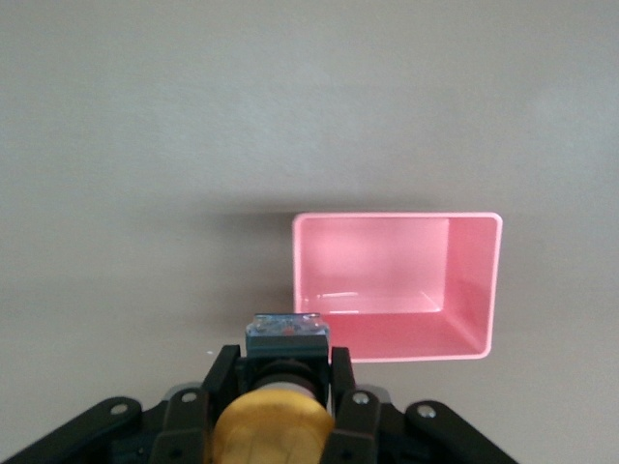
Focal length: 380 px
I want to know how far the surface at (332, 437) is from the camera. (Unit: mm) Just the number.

92

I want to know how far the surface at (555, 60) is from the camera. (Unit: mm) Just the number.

310

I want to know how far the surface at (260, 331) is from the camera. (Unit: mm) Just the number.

158

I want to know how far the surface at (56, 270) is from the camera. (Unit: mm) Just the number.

315

